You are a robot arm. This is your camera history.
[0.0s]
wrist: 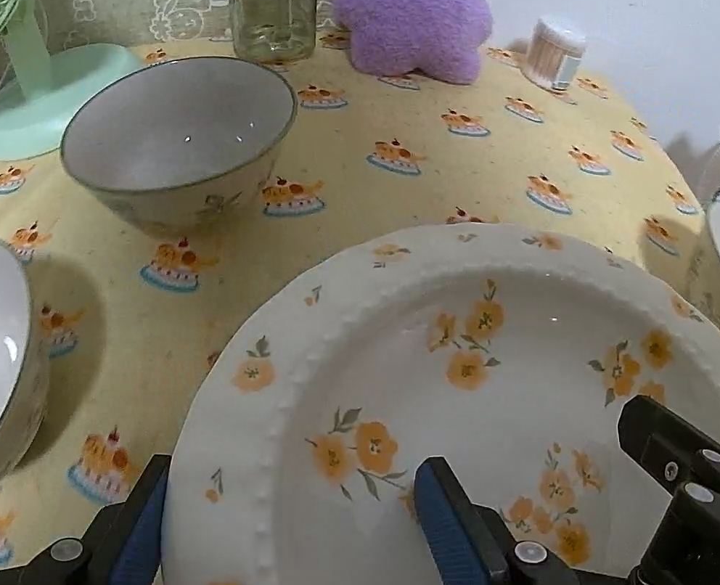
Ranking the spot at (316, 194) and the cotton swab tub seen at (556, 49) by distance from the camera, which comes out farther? the cotton swab tub seen at (556, 49)
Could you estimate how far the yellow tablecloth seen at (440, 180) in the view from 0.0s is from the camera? 11.6in
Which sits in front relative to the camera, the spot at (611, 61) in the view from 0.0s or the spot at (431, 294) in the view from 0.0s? the spot at (431, 294) in the view from 0.0s
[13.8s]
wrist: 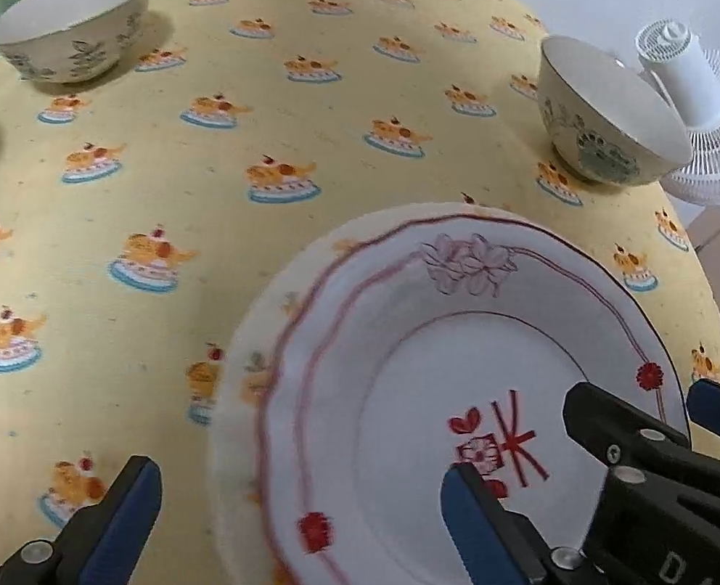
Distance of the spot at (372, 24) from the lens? 13.6in
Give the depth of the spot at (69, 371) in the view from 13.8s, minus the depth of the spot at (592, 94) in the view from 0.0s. -10.3in
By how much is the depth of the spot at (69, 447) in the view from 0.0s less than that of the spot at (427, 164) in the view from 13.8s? 3.6in
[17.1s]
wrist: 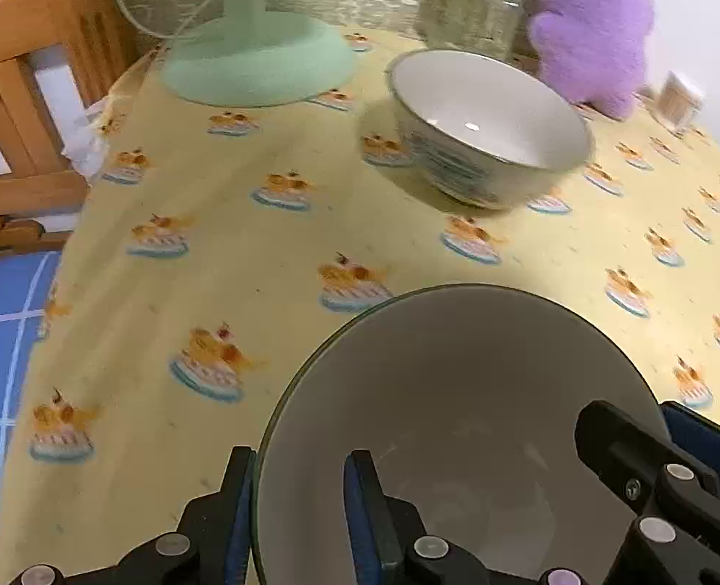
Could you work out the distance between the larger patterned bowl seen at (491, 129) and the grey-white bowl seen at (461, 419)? 8.4in
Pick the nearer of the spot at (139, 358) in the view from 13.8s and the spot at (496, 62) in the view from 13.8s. the spot at (139, 358) in the view from 13.8s
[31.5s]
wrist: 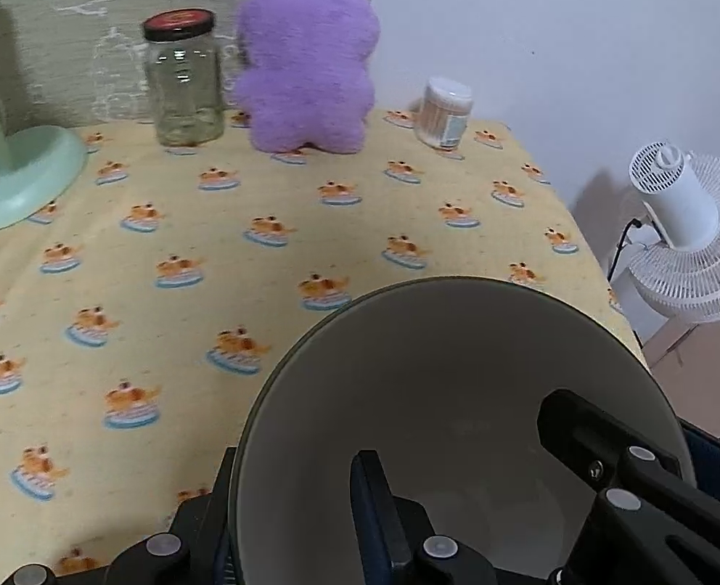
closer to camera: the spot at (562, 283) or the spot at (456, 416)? the spot at (456, 416)
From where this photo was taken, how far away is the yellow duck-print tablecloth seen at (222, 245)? 13.9in
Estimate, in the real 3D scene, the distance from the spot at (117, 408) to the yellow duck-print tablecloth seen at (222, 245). 6.2in
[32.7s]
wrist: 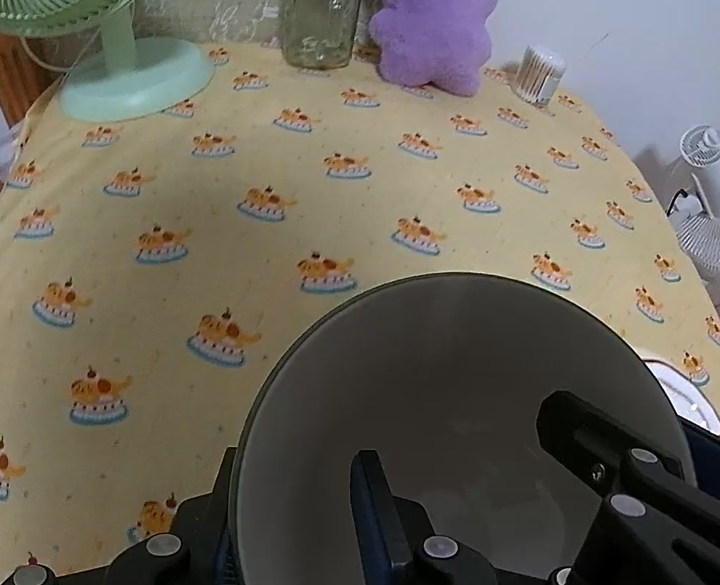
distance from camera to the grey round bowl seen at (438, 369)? 5.2in
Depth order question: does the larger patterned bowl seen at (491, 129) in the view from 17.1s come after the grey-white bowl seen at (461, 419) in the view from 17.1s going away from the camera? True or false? true
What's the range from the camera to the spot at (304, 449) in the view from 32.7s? 4.2in
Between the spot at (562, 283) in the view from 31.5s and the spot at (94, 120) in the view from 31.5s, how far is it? 22.0in
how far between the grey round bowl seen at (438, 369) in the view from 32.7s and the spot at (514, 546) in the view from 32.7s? 2.7in
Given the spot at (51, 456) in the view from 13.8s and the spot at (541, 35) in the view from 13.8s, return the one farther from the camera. the spot at (541, 35) in the view from 13.8s
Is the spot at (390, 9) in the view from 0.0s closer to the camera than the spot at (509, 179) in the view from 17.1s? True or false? false
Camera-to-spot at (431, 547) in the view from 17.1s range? 2.9in
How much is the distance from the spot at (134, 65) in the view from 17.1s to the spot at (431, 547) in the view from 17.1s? 19.9in
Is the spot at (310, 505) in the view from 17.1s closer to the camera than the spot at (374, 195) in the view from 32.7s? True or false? true
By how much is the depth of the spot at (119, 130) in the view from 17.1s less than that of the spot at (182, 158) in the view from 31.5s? 5.1in
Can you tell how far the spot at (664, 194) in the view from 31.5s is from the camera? 19.3in
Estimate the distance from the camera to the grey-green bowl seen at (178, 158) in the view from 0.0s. 9.7in
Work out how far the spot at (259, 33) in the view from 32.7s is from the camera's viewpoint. 19.3in
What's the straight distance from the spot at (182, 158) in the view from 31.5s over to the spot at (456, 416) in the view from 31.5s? 15.5in
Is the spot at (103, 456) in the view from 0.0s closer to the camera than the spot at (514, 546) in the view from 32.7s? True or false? false
